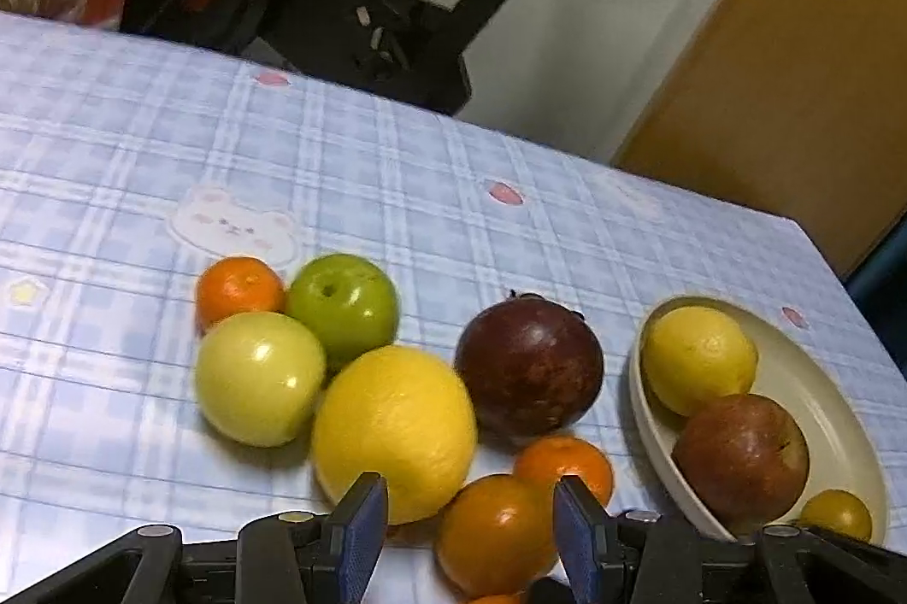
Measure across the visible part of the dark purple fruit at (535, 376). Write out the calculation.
Actual size: about 5.5 cm
Endpoints: (503, 301), (559, 430)
Size in pixels = sqrt((559 - 503)^2 + (430 - 301)^2) = 141 px
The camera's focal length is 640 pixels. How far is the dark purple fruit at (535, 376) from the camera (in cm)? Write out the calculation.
Depth = focal length * actual size / size in pixels = 640 * 5.5 / 141 = 25.0 cm
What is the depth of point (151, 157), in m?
0.292
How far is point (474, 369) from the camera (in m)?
0.244
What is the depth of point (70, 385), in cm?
19.7
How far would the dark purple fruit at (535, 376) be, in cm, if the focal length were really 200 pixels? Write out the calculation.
Depth = focal length * actual size / size in pixels = 200 * 5.5 / 141 = 7.8 cm
